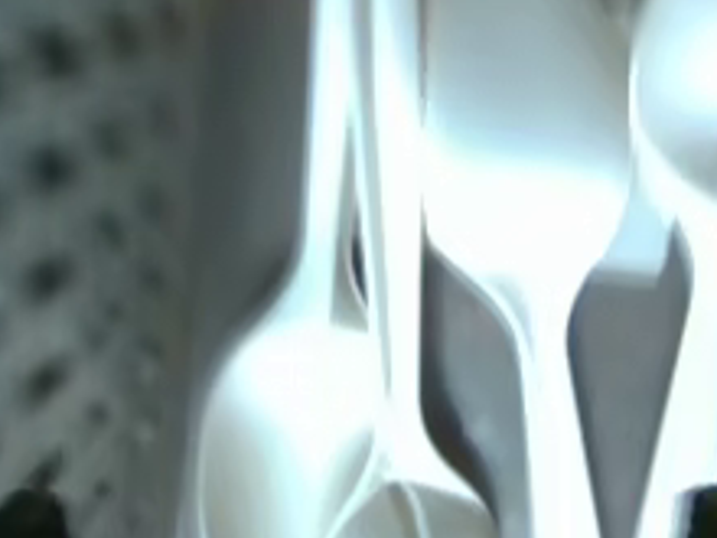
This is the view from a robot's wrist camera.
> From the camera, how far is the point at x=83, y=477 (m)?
0.155 meters
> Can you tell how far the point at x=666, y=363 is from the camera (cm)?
18.3 centimeters
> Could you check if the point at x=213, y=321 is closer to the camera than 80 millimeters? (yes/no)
no
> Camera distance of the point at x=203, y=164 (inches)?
6.8 inches
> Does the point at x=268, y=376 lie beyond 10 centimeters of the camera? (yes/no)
yes
